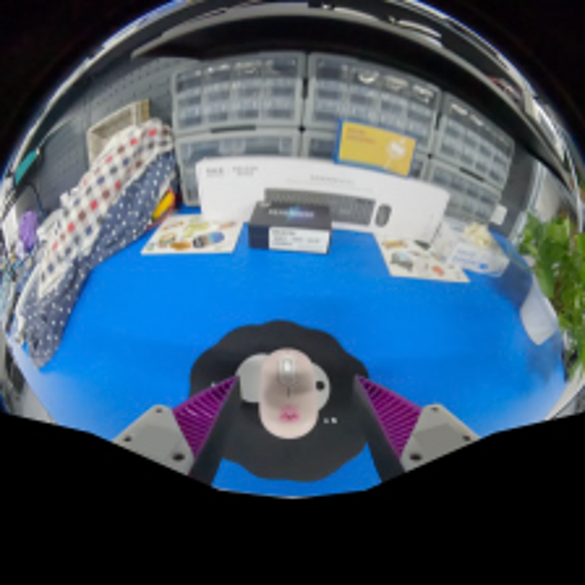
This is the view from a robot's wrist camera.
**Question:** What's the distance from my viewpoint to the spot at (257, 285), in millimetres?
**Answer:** 354 millimetres.

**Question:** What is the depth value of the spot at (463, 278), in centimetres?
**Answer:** 40 centimetres.

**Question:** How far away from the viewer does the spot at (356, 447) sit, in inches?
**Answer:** It's about 8 inches away.

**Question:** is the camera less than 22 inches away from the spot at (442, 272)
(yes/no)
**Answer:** yes

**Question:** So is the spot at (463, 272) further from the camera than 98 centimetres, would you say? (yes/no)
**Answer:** no

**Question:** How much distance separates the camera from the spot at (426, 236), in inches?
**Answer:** The spot at (426, 236) sits about 18 inches away.

